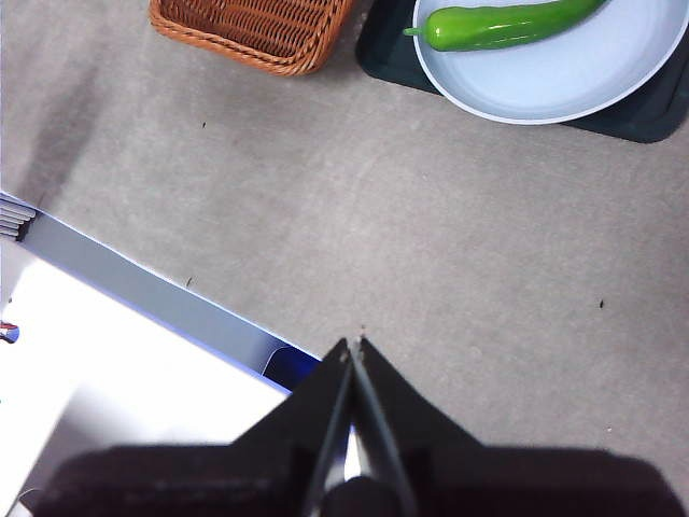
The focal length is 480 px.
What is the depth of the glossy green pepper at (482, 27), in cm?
36.5
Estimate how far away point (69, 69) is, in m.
0.561
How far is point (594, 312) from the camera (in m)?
0.345
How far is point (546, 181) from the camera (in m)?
0.373
